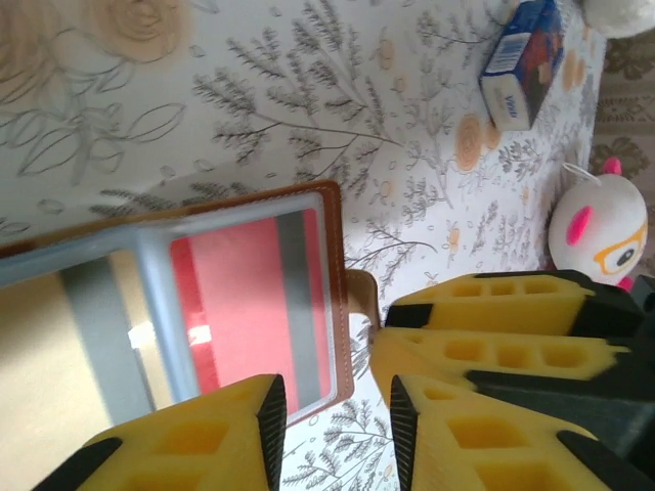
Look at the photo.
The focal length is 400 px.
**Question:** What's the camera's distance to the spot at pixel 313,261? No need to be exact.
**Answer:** 15 centimetres

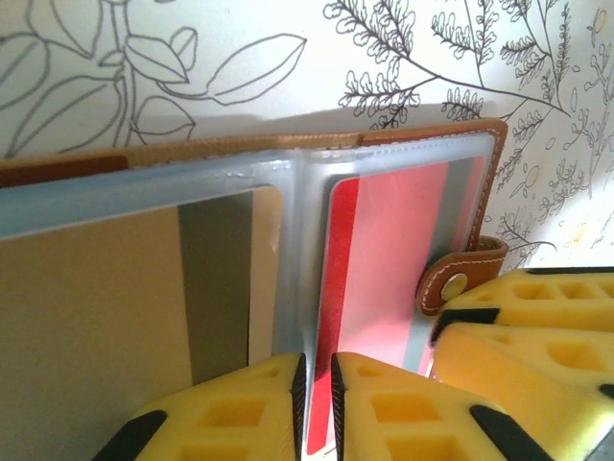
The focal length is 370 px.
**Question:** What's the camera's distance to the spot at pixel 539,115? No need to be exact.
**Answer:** 13 centimetres

